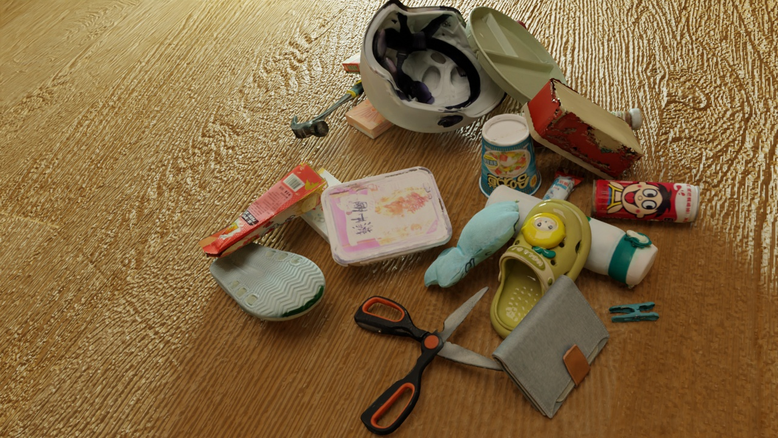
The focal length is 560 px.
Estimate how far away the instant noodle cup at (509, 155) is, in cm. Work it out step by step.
Edges: (511, 113), (511, 188)
Actual size across the view ≈ 11.4 cm
Size in pixels = 188 - 113 = 75 px
Depth = focal length × actual size / size in pixels = 560 × 11.4 / 75 = 85.1 cm
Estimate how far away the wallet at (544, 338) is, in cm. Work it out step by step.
Edges: (590, 305), (518, 387)
Actual size across the view ≈ 12.5 cm
Size in pixels = √((590 - 518)² + (387 - 305)²) = 109 px
Depth = focal length × actual size / size in pixels = 560 × 12.5 / 109 = 64.2 cm
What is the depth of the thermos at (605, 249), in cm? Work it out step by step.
Edges: (488, 197), (650, 268)
Actual size across the view ≈ 23.8 cm
Size in pixels = √((650 - 488)² + (268 - 197)²) = 177 px
Depth = focal length × actual size / size in pixels = 560 × 23.8 / 177 = 75.3 cm
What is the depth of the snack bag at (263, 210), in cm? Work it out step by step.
Edges: (211, 257), (318, 174)
Actual size across the view ≈ 20.8 cm
Size in pixels = √((318 - 211)² + (257 - 174)²) = 135 px
Depth = focal length × actual size / size in pixels = 560 × 20.8 / 135 = 86.3 cm
